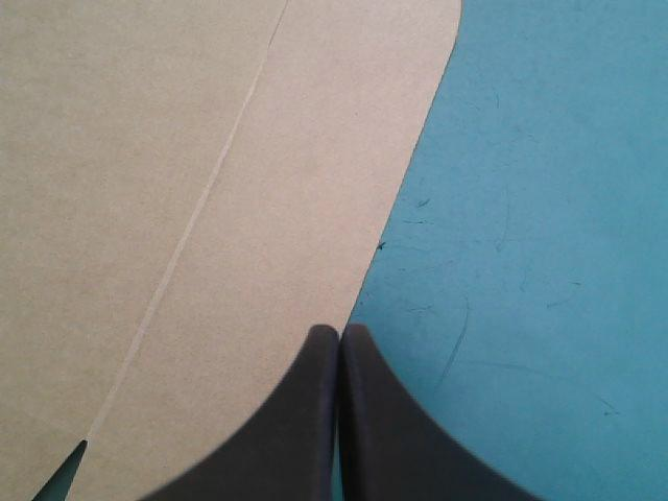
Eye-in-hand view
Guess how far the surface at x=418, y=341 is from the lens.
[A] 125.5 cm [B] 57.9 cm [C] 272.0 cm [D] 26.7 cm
[D]

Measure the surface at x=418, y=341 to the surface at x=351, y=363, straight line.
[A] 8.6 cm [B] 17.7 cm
[B]

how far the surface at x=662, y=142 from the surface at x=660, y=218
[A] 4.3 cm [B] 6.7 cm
[A]

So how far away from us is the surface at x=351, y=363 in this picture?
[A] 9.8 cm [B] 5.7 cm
[A]

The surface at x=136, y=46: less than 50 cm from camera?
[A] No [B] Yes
[B]

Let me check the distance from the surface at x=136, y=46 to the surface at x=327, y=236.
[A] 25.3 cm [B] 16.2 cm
[B]

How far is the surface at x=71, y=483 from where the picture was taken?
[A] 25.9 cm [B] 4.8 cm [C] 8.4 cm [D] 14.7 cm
[A]

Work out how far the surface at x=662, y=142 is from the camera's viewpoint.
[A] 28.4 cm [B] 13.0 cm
[A]

